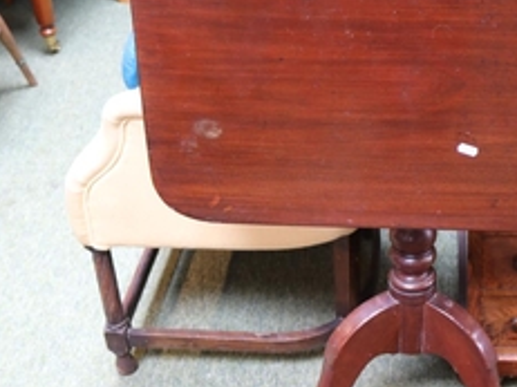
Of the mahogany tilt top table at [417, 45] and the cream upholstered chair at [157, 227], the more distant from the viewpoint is the cream upholstered chair.
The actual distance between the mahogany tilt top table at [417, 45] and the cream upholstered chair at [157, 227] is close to 28.9 inches.
